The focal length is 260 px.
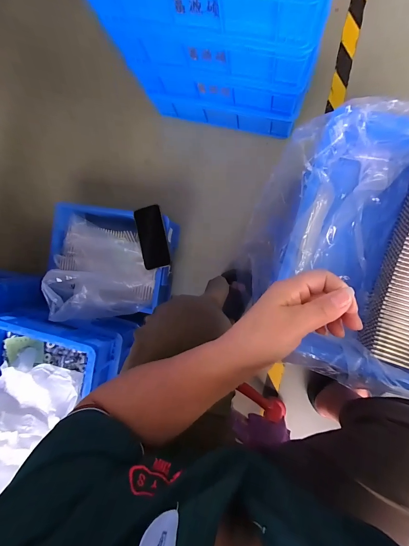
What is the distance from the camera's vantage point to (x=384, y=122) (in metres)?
0.407

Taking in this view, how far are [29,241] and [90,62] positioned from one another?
0.871 meters

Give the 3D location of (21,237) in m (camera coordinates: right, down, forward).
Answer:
(-0.672, -0.130, 0.969)

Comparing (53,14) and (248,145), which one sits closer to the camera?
(248,145)

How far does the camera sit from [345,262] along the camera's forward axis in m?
0.520

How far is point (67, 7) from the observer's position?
1.058m

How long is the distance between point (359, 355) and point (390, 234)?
24.8 centimetres

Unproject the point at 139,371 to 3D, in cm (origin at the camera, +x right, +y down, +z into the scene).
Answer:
(-7.7, 11.7, 31.3)

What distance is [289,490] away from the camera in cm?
23.8

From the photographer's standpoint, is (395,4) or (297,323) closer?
(297,323)

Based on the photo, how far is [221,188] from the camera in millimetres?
978

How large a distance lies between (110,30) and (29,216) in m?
0.739

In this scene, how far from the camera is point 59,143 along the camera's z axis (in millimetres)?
1191

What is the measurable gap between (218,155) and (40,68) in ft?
2.765

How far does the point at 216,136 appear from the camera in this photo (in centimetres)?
90.8

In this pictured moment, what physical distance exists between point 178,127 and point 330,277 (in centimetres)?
79.9

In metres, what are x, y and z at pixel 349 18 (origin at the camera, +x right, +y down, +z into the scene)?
(0.383, -0.670, 0.697)

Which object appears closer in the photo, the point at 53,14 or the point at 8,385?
the point at 8,385

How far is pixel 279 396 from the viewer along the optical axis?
0.748 metres

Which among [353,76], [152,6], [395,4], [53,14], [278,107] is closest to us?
[152,6]

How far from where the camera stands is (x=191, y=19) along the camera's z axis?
0.458m

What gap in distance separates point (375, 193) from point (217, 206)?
0.568 metres

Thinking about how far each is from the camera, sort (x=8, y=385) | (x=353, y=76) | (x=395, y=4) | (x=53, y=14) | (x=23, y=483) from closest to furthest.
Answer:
1. (x=23, y=483)
2. (x=8, y=385)
3. (x=395, y=4)
4. (x=353, y=76)
5. (x=53, y=14)
